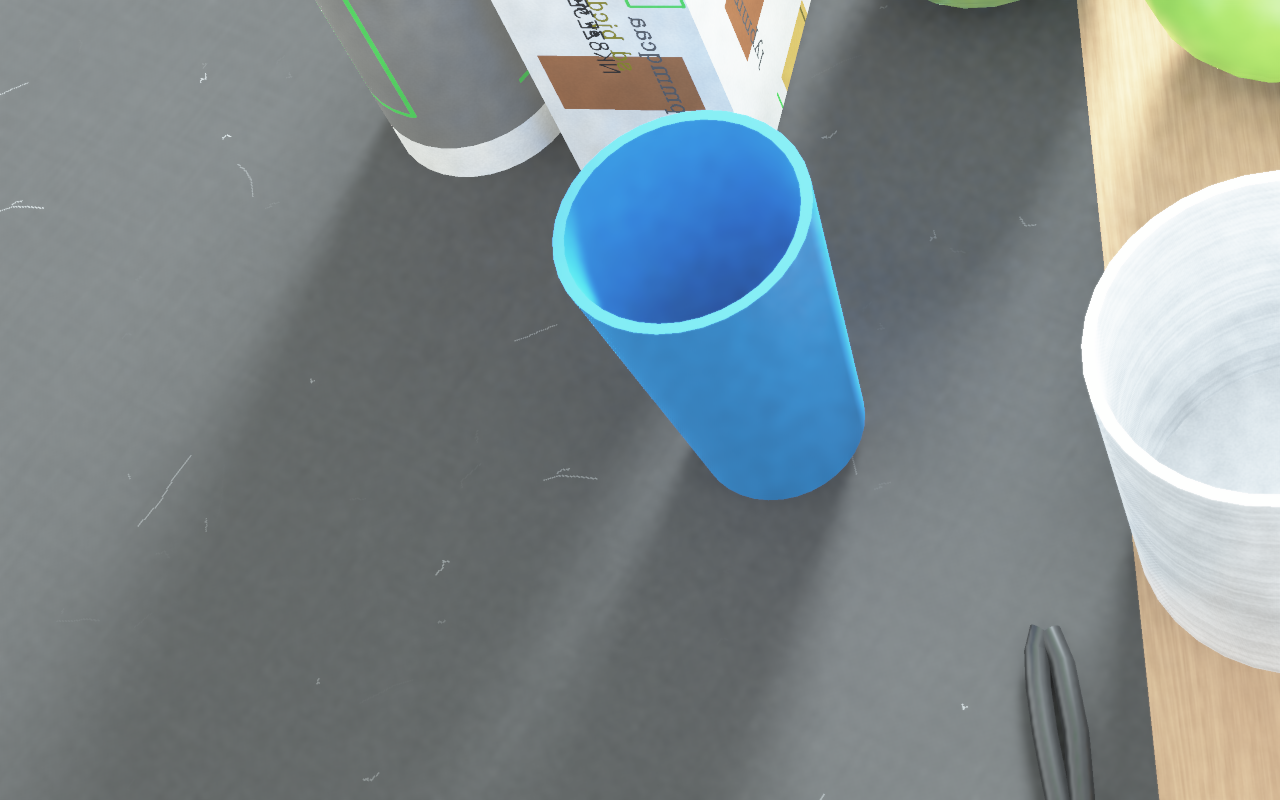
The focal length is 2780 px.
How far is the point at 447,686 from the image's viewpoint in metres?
0.76

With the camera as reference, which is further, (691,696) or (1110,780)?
(691,696)

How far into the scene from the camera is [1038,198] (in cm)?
78.5

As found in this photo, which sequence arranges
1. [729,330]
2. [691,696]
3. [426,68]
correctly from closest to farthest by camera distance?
[729,330] → [691,696] → [426,68]

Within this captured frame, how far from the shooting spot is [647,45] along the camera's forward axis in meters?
0.77

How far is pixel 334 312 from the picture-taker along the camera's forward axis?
2.752 feet

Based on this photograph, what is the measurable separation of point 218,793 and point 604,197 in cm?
19.8

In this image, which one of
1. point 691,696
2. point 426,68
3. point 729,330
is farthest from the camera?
point 426,68

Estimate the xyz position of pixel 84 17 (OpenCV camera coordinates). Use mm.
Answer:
(-187, -129, 938)

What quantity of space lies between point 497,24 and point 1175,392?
0.23 meters

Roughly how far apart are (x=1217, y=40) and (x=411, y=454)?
254mm

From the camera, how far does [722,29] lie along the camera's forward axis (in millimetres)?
776

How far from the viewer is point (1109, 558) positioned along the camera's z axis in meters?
0.72

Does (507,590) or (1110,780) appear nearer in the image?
(1110,780)

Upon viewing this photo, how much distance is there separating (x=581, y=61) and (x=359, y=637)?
17.3 centimetres

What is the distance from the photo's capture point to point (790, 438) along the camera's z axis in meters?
0.73

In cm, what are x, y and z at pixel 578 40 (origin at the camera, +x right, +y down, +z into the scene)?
(-1.7, -10.0, 77.6)

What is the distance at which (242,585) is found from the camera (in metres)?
0.80

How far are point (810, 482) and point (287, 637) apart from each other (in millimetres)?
155

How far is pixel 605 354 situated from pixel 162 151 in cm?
18.4

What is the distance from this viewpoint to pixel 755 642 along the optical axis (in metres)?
0.74

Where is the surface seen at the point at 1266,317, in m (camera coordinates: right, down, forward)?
(0.160, -0.021, 0.709)
